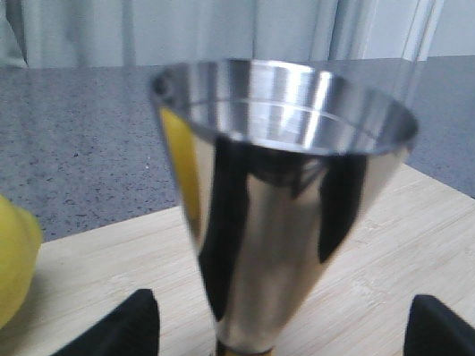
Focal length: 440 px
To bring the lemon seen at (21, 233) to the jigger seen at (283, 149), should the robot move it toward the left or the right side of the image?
right

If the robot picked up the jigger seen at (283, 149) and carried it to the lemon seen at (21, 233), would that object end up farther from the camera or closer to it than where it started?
farther

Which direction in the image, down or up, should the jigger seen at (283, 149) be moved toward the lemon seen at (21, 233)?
down

